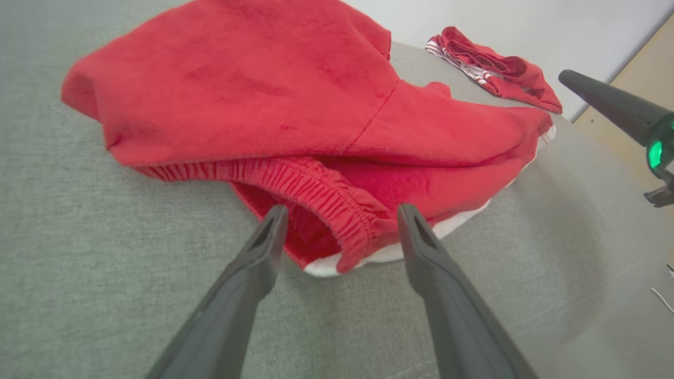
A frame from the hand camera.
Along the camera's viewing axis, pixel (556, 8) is 76 cm out.
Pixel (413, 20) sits 67 cm from the camera.
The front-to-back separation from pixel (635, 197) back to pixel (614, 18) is 52 cm.
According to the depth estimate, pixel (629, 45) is 98 cm from the camera.
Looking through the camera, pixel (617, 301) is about 21 cm away.
